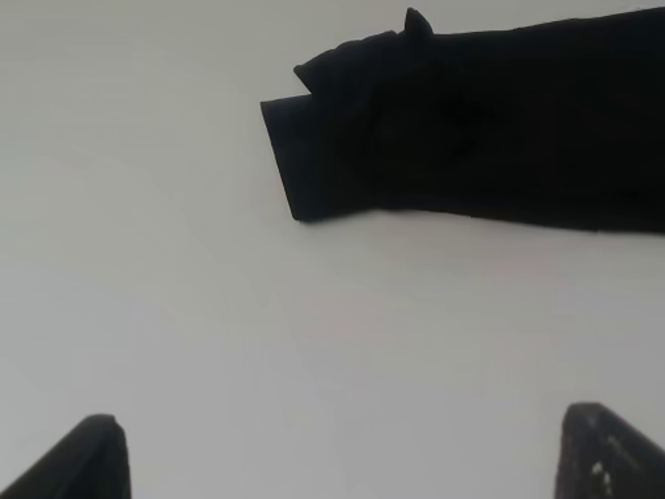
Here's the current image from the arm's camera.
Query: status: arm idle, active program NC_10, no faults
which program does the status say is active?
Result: NC_10
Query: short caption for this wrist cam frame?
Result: Item on a plain pale surface
Query: Tell me how far into the scene pixel (537, 193) sits, measured from the camera. Round it. Tell me briefly.
Result: Its depth is about 48 centimetres.
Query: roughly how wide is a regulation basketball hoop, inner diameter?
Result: A regulation basketball hoop is about 45.7 cm (18 inches) across on the inside.
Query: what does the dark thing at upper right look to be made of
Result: Black fabric
Query: Give the 3D distance separating pixel (209, 489) and the clothes at (499, 123). Round it. Tell me briefly.
Result: That's roughly 27 centimetres.
Query: checking depth order, the clothes at (499, 123) or pixel (209, 489) nearer the camera? Tell me briefly.
Result: Pixel (209, 489), I think.
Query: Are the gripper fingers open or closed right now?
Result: The gripper fingers are spread wide open.
